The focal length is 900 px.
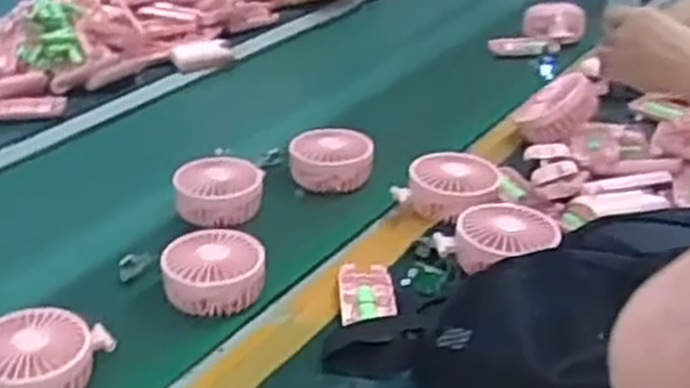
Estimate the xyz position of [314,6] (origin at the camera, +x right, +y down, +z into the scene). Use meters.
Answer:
(-0.051, -0.304, 1.472)

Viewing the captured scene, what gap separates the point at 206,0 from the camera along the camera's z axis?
1347 millimetres

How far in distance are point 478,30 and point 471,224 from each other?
0.696 m

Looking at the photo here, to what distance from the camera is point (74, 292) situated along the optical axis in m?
0.783

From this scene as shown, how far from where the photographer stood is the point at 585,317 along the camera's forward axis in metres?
0.623

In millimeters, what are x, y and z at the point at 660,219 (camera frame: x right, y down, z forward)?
(251, 21, 740)

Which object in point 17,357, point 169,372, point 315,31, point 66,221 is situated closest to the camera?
point 17,357

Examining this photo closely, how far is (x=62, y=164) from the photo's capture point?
3.265ft

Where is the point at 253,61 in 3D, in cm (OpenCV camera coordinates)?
(-13.2, -18.9, 127.8)

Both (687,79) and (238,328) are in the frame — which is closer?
(238,328)

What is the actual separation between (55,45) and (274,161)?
0.394m

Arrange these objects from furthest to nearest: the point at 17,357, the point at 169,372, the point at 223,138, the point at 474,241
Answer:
the point at 223,138
the point at 474,241
the point at 169,372
the point at 17,357

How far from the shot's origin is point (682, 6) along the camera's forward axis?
113.8 cm

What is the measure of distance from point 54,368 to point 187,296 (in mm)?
142

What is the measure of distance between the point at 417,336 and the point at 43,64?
70.0 centimetres

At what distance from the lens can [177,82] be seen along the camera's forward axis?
1188mm

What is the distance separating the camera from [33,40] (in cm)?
117.9

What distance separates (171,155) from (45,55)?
285 millimetres

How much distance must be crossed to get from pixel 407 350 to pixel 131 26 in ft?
2.433

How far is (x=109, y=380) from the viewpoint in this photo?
675 mm

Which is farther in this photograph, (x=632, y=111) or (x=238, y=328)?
(x=632, y=111)

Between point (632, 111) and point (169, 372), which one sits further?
point (632, 111)

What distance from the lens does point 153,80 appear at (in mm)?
1174
